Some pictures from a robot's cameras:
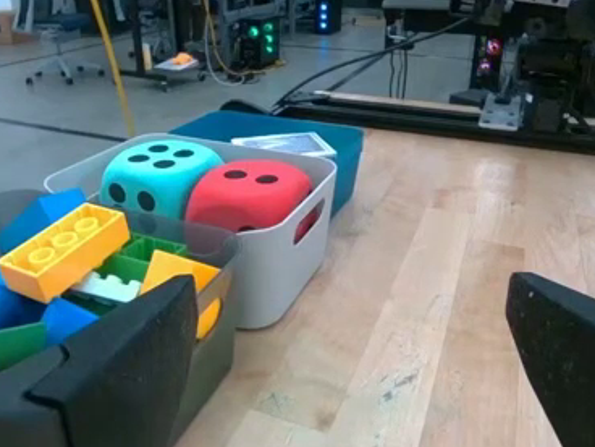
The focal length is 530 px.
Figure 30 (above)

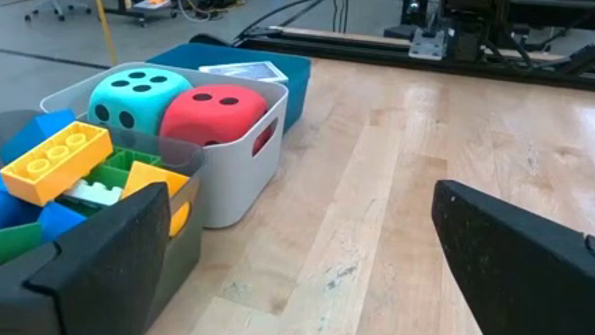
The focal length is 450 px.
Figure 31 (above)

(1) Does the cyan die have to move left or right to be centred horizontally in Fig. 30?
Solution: Right.
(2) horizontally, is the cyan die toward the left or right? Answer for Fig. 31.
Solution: Left.
